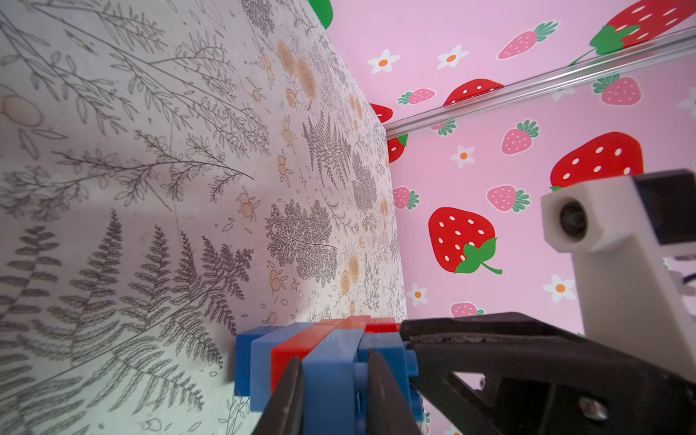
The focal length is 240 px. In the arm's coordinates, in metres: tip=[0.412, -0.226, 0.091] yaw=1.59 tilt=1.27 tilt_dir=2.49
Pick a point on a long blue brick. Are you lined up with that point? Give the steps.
Long blue brick: pixel (243, 355)
Spot straight below the gripper: (276, 359)
Offset right in the picture ~ 0.024 m (measured parallel to the ground, though from here the point appears left of the landing spot)
Offset up in the picture ~ -0.002 m
Picture right, in the arm's axes = (cos(yaw), sin(yaw)) = (cos(1.59), sin(1.59)) = (-0.019, 1.000)
Picture up, in the arm's axes = (-sin(yaw), cos(yaw)) = (-1.000, -0.019)
Move = offset right * picture right + offset up * picture up = 0.024 * (-0.019, 1.000) + (-0.002) * (-1.000, -0.019) = (0.002, 0.024) m
New position = tip + move = (0.412, -0.226) + (0.002, 0.024) = (0.414, -0.202) m
Length of the move = sqrt(0.002**2 + 0.024**2) = 0.024 m
Lined up (within 0.02 m)? 0.024 >= 0.02, so no
